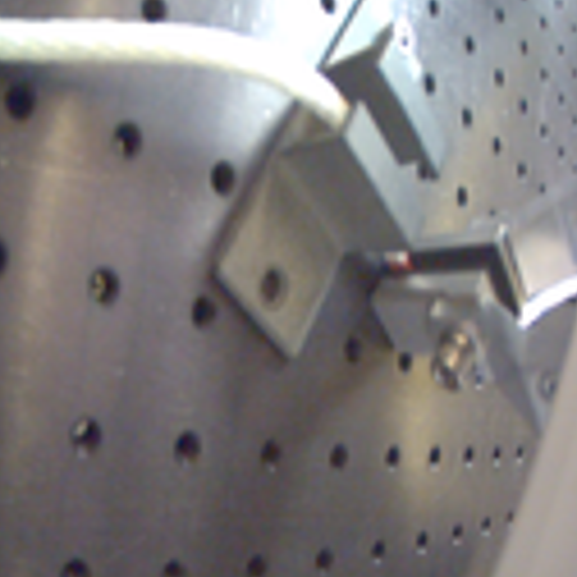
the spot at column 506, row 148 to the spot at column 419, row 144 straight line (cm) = 10
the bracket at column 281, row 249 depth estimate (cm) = 12
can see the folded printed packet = 0
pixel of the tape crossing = not in this picture
